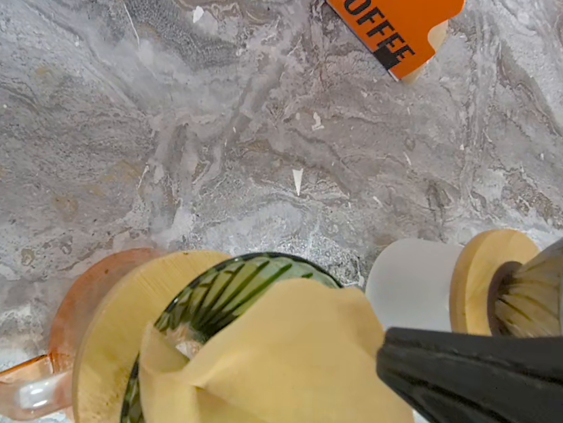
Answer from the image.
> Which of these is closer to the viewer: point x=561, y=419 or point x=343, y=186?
point x=561, y=419
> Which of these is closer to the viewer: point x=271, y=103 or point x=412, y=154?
point x=271, y=103
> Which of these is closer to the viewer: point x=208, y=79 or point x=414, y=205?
point x=208, y=79
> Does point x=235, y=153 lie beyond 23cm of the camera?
yes
